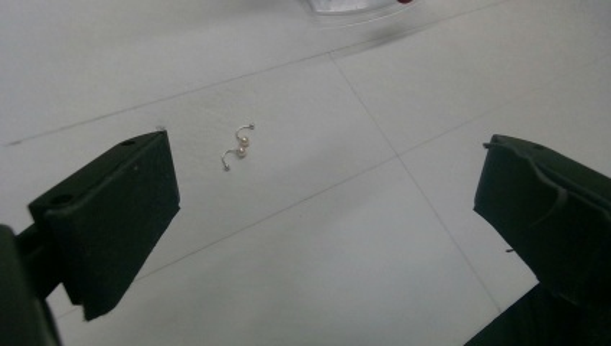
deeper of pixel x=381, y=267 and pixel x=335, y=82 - pixel x=335, y=82
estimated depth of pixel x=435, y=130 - 22 centimeters
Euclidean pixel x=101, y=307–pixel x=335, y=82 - 19 centimeters
